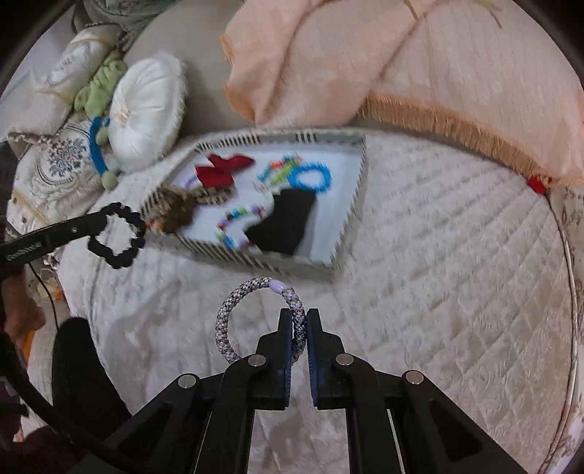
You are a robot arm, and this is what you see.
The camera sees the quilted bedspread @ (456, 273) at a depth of 180 mm.
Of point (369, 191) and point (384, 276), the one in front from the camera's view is point (384, 276).
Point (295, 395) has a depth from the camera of 154 mm.
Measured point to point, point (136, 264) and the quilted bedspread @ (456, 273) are 414 mm apart.
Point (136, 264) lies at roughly 283 mm from the camera.
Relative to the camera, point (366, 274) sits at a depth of 205 mm.
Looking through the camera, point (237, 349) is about 186 mm away.
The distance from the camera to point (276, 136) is 332 mm.
